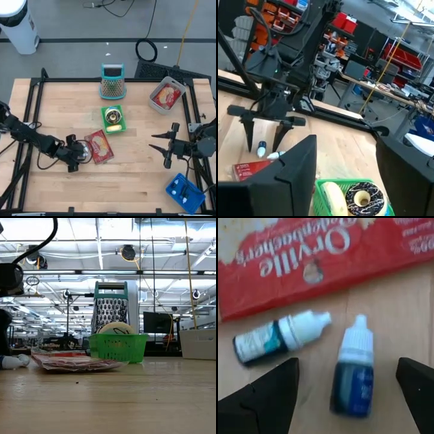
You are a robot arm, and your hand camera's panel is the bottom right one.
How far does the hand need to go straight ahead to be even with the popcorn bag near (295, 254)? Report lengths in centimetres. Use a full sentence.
Measured along the approach axis, the fingertips are short of the popcorn bag near (295, 254) by 1.6 centimetres.
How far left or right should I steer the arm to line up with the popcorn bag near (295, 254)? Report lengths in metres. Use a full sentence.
Centering the tool tip on the popcorn bag near (295, 254) calls for a sideways translation of 0.027 metres to the left.
